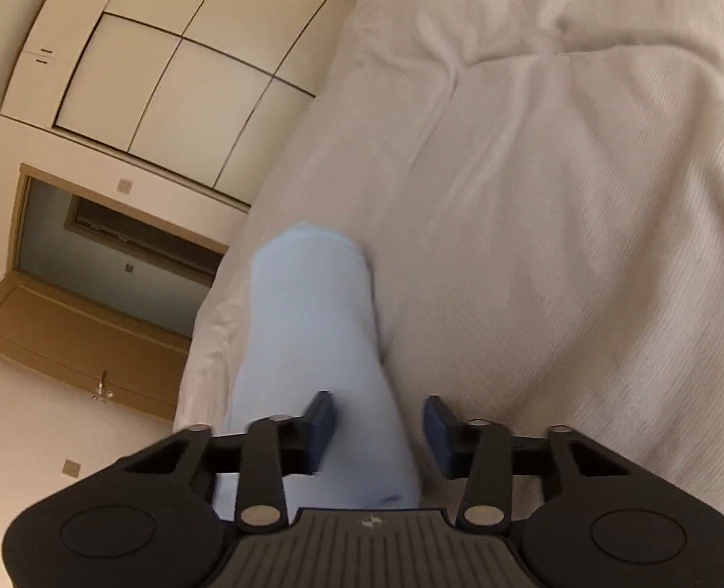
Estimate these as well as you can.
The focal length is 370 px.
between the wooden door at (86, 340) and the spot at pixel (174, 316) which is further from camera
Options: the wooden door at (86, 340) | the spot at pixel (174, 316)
the spot at pixel (174, 316)

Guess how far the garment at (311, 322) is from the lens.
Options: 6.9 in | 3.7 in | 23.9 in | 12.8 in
6.9 in

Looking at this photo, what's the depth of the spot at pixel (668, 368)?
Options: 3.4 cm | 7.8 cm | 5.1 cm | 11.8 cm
7.8 cm

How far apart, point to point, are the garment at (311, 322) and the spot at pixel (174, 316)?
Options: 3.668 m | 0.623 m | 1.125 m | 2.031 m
3.668 m

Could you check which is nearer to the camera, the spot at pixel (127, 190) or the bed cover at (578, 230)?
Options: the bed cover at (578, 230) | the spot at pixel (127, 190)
the bed cover at (578, 230)

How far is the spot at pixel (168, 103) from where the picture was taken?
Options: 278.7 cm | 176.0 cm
176.0 cm

